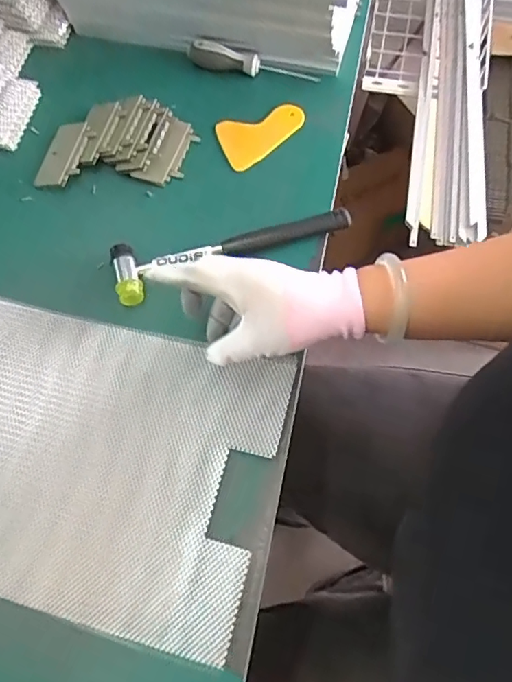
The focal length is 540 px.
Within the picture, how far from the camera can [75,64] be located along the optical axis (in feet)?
2.142

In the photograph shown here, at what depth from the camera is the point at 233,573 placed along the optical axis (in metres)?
0.442

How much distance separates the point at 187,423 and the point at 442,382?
1.086ft

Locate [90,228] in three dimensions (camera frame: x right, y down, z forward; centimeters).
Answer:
(-17.6, -11.9, 56.8)

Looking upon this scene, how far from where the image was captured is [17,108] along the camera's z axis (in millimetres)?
619

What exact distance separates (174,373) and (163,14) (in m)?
0.422

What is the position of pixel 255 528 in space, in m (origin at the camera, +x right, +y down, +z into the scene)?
(0.000, 0.157, 0.455)

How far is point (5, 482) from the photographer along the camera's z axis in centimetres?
48.0

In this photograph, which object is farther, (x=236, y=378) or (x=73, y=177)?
(x=73, y=177)

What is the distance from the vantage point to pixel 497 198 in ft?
3.315

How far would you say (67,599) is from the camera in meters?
0.441

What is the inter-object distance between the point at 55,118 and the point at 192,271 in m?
0.338

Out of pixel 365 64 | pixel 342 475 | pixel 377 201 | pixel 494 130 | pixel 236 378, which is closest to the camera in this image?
pixel 236 378

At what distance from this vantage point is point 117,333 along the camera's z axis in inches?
20.64

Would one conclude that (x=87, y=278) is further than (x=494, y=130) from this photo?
No

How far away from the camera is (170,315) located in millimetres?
533

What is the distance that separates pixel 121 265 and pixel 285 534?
0.728 m

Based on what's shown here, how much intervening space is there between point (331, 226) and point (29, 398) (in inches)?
13.38

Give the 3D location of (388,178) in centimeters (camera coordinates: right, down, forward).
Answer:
(29.5, -36.2, 119.0)

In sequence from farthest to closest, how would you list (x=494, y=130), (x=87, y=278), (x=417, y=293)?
(x=494, y=130) → (x=87, y=278) → (x=417, y=293)

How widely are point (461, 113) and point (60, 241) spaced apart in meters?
0.658

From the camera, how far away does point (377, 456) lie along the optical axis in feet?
1.999

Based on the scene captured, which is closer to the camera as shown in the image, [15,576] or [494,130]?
[15,576]
